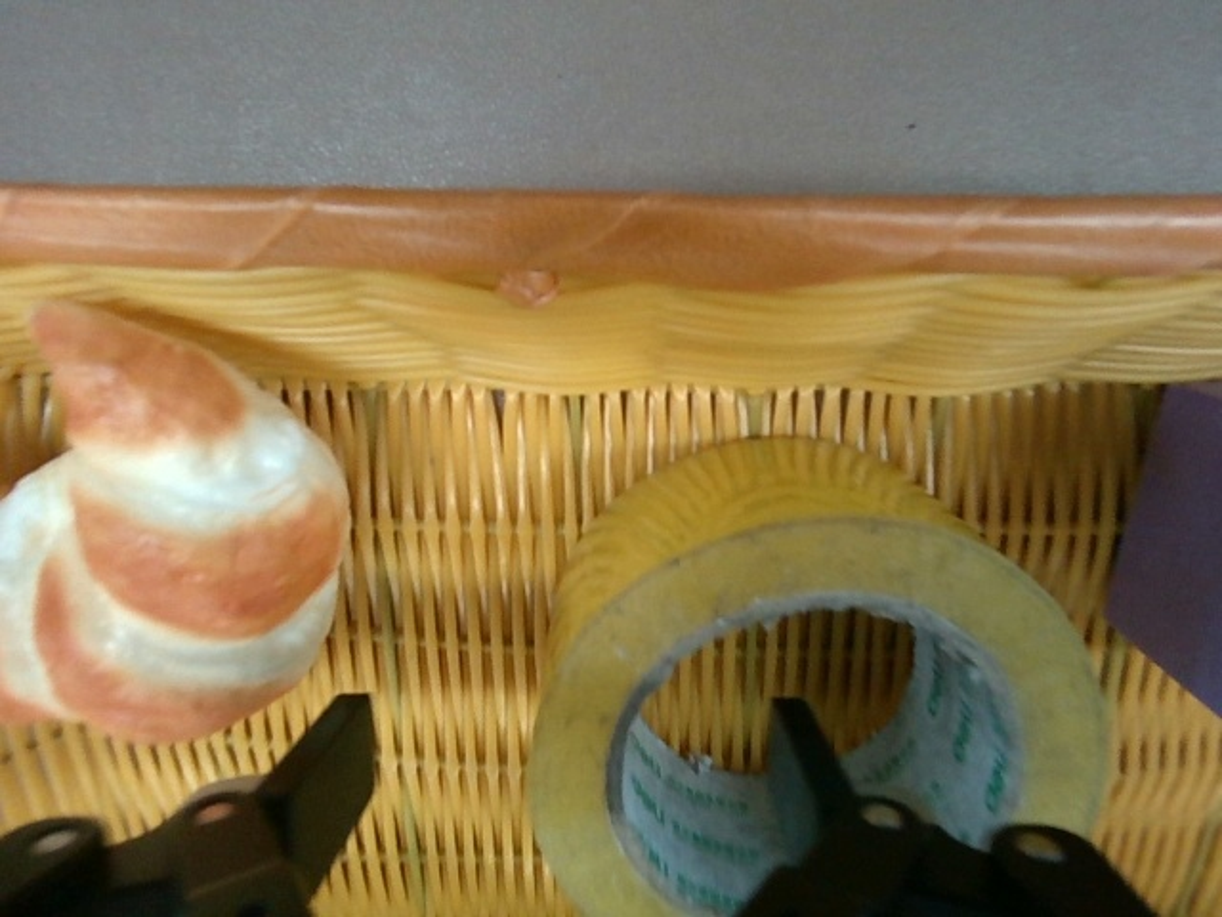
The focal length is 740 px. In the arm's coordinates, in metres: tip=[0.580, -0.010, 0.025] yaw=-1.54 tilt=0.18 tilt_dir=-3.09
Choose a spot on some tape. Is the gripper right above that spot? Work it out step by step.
Tape: at (757, 530)
Spot straight below the gripper: (570, 746)
Gap right in the picture ≈ 0.036 m
Gap up in the picture ≈ 0.058 m
Picture right, in the arm's axes = (cos(yaw), sin(yaw)) = (cos(-1.54), sin(-1.54)) = (0.031, -1.000)
Picture up, in the arm's axes = (-sin(yaw), cos(yaw)) = (1.000, 0.031)
Move = gap right * picture right + gap up * picture up = 0.036 * (0.031, -1.000) + 0.058 * (1.000, 0.031) = (0.059, -0.034) m
Goal = tip + move = (0.580, -0.010) + (0.059, -0.034) = (0.639, -0.044) m
Length of the move = sqrt(0.059^2 + (-0.034)^2) = 0.068 m
Lined up (within 0.02 m)? 0.068 >= 0.02, so no
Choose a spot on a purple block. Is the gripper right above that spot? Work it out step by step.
Purple block: at (1165, 602)
Spot straight below the gripper: (570, 746)
Gap right in the picture ≈ 0.132 m
Gap up in the picture ≈ 0.029 m
Picture right, in the arm's axes = (cos(yaw), sin(yaw)) = (cos(-1.54), sin(-1.54)) = (0.031, -1.000)
Picture up, in the arm's axes = (-sin(yaw), cos(yaw)) = (1.000, 0.031)
Move = gap right * picture right + gap up * picture up = 0.132 * (0.031, -1.000) + 0.029 * (1.000, 0.031) = (0.033, -0.131) m
Goal = tip + move = (0.580, -0.010) + (0.033, -0.131) = (0.613, -0.141) m
Length of the move = sqrt(0.033^2 + (-0.131)^2) = 0.135 m
Lined up (within 0.02 m)? 0.135 >= 0.02, so no
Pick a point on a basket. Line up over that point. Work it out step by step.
Basket: at (499, 358)
Spot straight below the gripper: (570, 746)
Gap right in the picture ≈ -0.010 m
Gap up in the picture ≈ 0.085 m
Picture right, in the arm's axes = (cos(yaw), sin(yaw)) = (cos(-1.54), sin(-1.54)) = (0.031, -1.000)
Picture up, in the arm's axes = (-sin(yaw), cos(yaw)) = (1.000, 0.031)
Move = gap right * picture right + gap up * picture up = -0.010 * (0.031, -1.000) + 0.085 * (1.000, 0.031) = (0.085, 0.013) m
Goal = tip + move = (0.580, -0.010) + (0.085, 0.013) = (0.665, 0.003) m
Length of the move = sqrt(0.085^2 + 0.013^2) = 0.086 m
Already lined up (within 0.02 m)? 0.086 >= 0.02, so no
